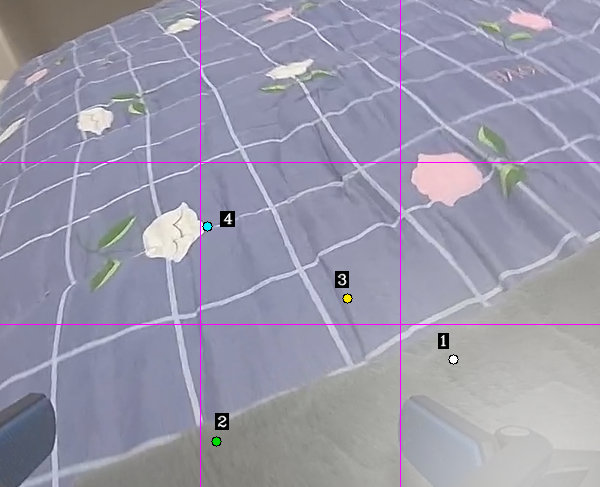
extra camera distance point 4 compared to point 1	128 mm
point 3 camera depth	249 mm
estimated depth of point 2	176 mm
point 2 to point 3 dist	98 mm
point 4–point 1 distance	178 mm
